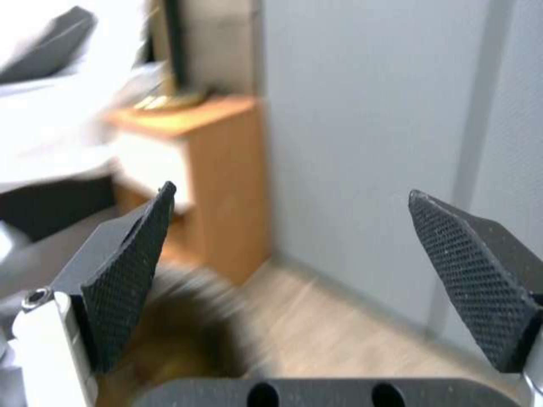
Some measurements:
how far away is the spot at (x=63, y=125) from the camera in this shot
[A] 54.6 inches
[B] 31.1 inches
B
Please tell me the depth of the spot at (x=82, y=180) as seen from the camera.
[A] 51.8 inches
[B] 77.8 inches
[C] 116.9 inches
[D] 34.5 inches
D
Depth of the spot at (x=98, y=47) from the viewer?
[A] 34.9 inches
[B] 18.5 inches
A
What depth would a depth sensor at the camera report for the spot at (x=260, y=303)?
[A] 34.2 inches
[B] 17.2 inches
A
